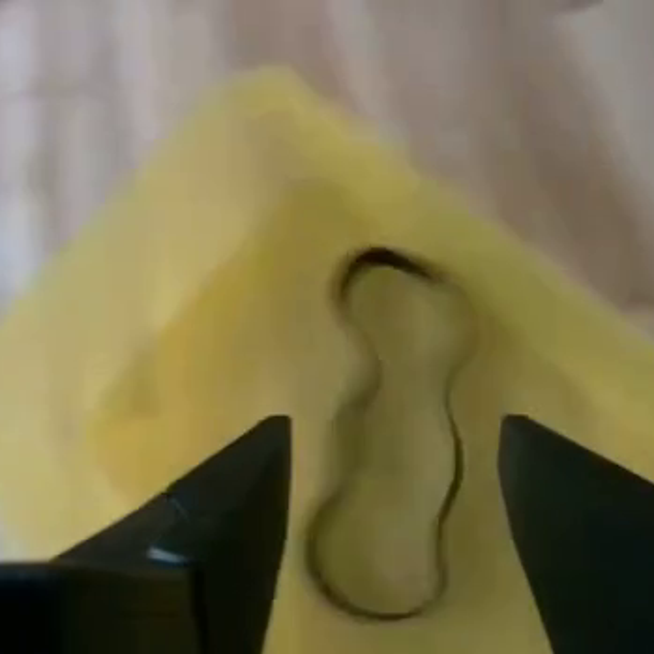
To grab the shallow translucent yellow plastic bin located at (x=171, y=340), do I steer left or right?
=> left
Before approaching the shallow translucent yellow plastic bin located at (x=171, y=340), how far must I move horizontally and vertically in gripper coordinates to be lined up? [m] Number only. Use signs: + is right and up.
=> (-0.096, -0.040)
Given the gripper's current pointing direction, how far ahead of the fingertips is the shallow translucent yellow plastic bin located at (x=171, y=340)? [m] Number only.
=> 0.170
